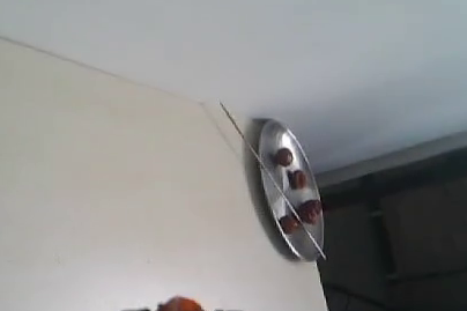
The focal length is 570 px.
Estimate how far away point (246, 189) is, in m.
0.71
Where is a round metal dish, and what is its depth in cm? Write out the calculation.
Pixel: (276, 137)
Edges: (273, 120), (308, 259)
Size in pixels = sqrt((308 - 273)^2 + (259 - 120)^2) = 143 px
Real size: about 20.1 cm
Depth = focal length * real size / size in pixels = 570 * 20.1 / 143 = 80.1 cm
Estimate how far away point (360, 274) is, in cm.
287.4
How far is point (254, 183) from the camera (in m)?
0.74
